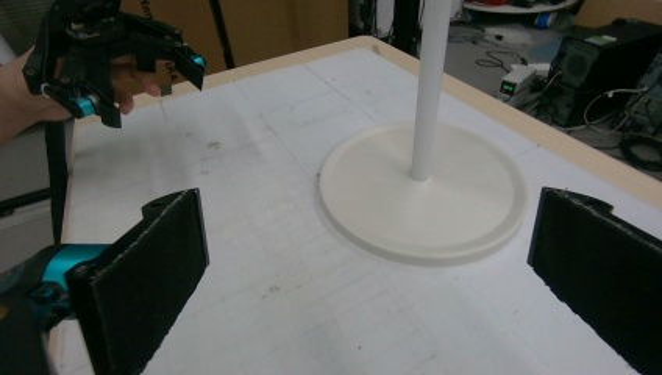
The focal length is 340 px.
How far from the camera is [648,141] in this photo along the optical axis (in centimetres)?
134.1

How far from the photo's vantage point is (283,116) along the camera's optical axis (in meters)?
0.485

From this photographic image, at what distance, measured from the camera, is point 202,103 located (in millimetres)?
532

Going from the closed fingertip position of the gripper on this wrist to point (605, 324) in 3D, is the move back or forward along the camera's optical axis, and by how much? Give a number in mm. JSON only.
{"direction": "back", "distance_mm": 41}

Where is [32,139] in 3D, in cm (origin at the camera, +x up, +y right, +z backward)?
(24.9, -157.3, -177.4)

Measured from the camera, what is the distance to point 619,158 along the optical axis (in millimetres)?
1307

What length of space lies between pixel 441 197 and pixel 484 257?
0.226ft

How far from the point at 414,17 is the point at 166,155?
1.448m

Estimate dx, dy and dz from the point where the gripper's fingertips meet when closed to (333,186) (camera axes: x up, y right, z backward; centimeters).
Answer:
(0.7, -0.6, -23.8)

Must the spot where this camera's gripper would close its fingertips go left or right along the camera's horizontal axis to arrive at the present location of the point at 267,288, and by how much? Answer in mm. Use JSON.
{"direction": "left", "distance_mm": 60}

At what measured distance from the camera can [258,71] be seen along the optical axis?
652mm

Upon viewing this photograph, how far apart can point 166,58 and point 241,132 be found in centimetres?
13.8

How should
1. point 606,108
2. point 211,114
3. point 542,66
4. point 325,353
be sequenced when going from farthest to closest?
1. point 542,66
2. point 606,108
3. point 211,114
4. point 325,353

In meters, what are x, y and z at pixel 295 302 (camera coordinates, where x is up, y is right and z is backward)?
(-0.091, -0.027, -0.266)

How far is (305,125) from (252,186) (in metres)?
0.131

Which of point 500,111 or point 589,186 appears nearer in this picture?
point 589,186

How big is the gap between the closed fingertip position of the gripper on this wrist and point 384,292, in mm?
176

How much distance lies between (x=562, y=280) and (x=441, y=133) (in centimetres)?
34.9

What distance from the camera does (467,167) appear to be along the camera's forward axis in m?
0.358

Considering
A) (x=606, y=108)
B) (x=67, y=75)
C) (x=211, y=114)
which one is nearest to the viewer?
(x=67, y=75)

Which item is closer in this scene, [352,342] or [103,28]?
[352,342]

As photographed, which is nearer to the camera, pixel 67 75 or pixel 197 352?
pixel 197 352

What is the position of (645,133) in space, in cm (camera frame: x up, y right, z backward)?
(21.4, 126.2, -135.1)

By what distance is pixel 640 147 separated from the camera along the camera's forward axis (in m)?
1.343

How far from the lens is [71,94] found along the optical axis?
0.874ft

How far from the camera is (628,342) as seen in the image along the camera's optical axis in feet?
0.220

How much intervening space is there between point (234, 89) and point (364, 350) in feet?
1.512
